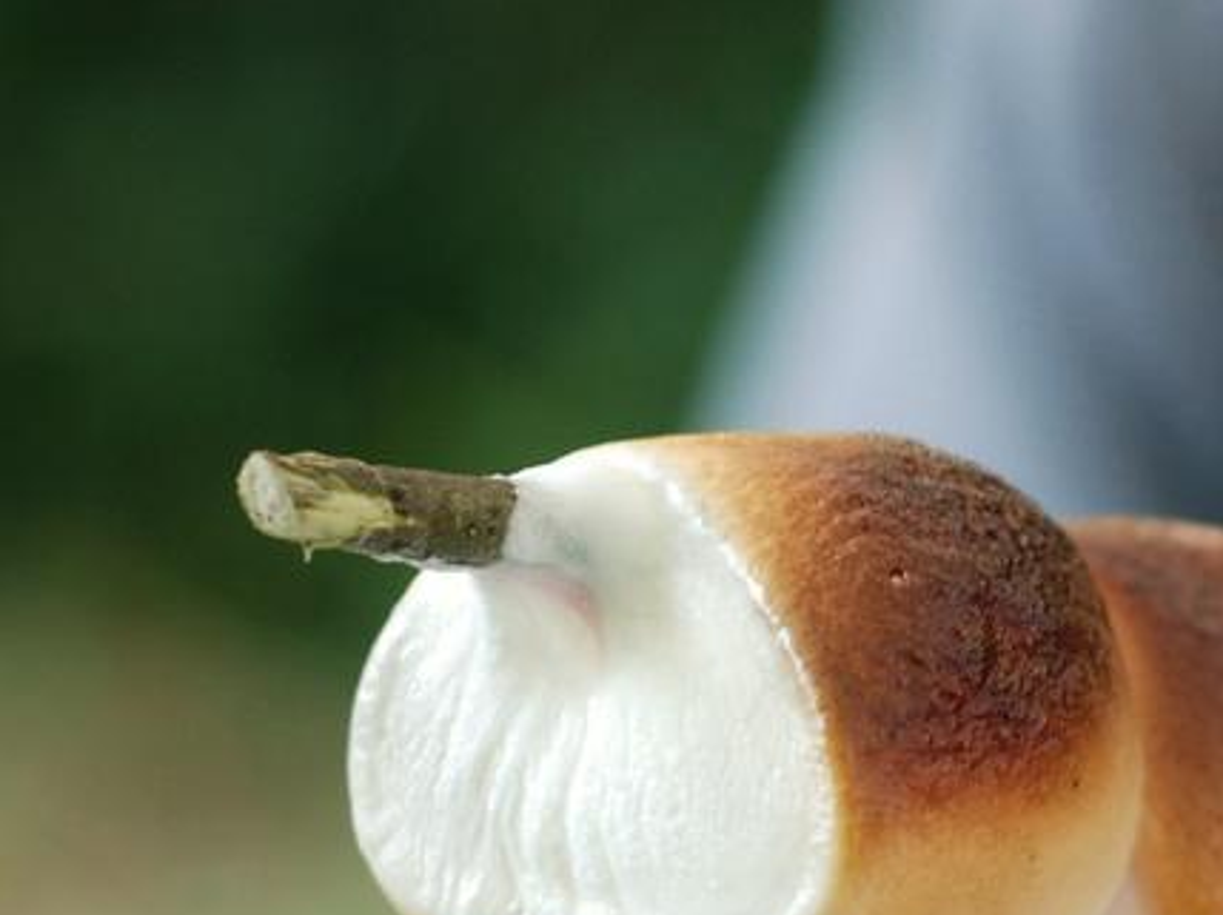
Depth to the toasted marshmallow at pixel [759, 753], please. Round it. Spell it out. twenty-one centimetres
